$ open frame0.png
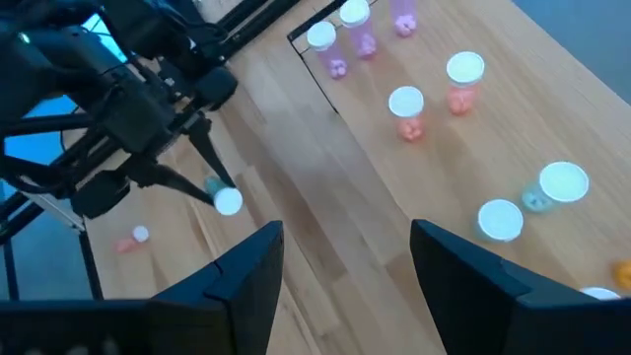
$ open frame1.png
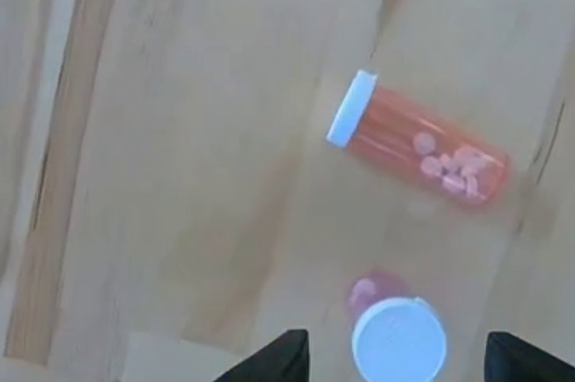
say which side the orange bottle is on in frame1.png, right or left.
right
